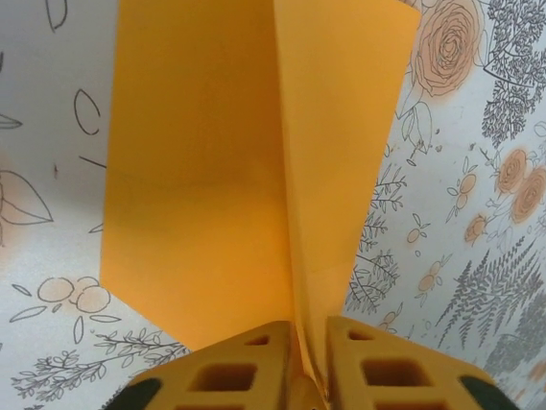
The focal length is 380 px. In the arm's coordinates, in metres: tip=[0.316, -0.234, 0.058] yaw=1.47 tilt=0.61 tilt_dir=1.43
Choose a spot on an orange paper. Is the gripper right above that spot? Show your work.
Orange paper: at (259, 73)
Spot straight below the gripper: (236, 257)
Offset right in the picture ≈ 0.013 m
Offset up in the picture ≈ 0.057 m
Picture right, in the arm's axes = (cos(yaw), sin(yaw)) = (cos(1.47), sin(1.47)) = (0.101, 0.995)
Picture up, in the arm's axes = (-sin(yaw), cos(yaw)) = (-0.995, 0.101)
Move = offset right · picture right + offset up · picture up = 0.013 · (0.101, 0.995) + 0.057 · (-0.995, 0.101) = (-0.055, 0.019) m
Target = tip + move = (0.316, -0.234) + (-0.055, 0.019) = (0.261, -0.215) m
Length of the move = √((-0.055)² + 0.019²) = 0.058 m
Lined up (within 0.02 m)? 0.058 ≥ 0.02, so no
